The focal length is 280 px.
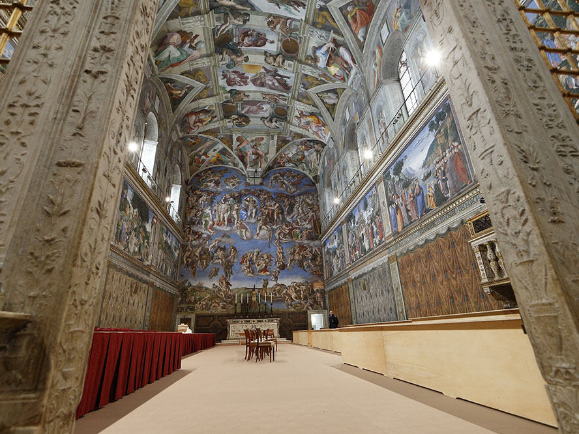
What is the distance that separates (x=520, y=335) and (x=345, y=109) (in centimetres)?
1437

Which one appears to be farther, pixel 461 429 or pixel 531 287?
pixel 461 429

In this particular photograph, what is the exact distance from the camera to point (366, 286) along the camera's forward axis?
12.3 m

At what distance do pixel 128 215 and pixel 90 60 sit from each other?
1025 centimetres

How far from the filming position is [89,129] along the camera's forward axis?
1768mm

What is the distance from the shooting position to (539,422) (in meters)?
2.37

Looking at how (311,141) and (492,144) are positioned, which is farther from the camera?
(311,141)

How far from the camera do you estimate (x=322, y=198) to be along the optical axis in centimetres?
2048

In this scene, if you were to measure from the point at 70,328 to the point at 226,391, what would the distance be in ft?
9.61

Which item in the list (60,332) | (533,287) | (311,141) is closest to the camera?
(60,332)

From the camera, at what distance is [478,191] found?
6266 millimetres

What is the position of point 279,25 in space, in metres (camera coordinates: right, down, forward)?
(-0.50, -8.92, 12.99)

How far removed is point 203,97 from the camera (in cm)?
1612

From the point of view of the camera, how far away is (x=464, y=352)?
10.1 feet

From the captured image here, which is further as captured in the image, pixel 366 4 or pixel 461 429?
pixel 366 4

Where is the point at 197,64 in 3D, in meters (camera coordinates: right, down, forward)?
(-4.73, -7.83, 14.16)

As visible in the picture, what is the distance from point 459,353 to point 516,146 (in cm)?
228

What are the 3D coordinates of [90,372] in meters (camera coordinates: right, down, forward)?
(-2.07, 1.61, 2.82)

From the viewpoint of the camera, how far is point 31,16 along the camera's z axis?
6.38 ft

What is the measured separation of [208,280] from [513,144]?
18205 mm

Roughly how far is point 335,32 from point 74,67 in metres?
13.3

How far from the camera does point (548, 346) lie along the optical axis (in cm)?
174

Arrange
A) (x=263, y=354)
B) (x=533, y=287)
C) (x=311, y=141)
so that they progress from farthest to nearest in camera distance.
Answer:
(x=311, y=141) → (x=263, y=354) → (x=533, y=287)
